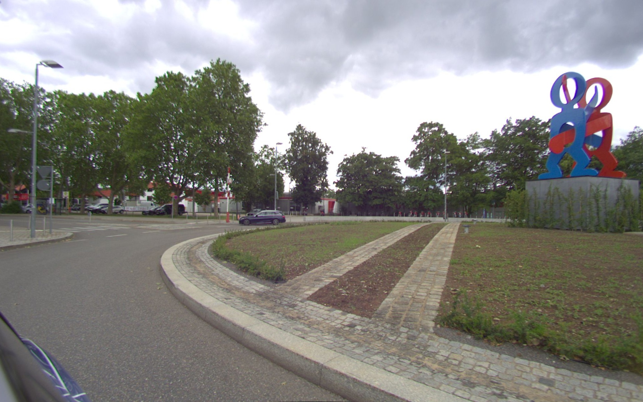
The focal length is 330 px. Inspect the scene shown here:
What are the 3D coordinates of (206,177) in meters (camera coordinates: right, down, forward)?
(-14.14, -2.82, 42.99)

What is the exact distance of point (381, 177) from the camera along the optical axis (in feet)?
179

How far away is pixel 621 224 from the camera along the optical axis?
1383 centimetres

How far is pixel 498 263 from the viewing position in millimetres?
7343

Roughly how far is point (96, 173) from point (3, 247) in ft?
170

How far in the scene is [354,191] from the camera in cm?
5446

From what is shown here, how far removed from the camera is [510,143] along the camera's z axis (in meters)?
45.8

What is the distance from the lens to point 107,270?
8987mm

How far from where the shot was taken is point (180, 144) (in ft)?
139

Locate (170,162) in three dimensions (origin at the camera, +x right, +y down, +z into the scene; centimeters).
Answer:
(-2283, -561, 5222)

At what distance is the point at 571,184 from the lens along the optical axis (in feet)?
48.9

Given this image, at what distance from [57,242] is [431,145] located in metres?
46.8

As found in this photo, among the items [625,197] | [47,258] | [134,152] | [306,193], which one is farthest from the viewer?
[306,193]

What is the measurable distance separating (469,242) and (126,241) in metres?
17.6

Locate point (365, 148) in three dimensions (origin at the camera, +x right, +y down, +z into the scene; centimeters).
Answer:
(833, -850, 5718)

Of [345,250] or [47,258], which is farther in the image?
[47,258]

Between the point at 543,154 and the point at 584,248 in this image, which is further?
the point at 543,154

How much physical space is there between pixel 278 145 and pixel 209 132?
31.0 feet

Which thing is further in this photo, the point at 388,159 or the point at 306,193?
the point at 306,193

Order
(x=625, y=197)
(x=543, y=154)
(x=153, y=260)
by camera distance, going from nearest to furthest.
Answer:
(x=153, y=260) < (x=625, y=197) < (x=543, y=154)

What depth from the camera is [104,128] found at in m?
51.7

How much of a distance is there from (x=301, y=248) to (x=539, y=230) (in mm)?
11530

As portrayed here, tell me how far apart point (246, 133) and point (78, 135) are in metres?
27.0
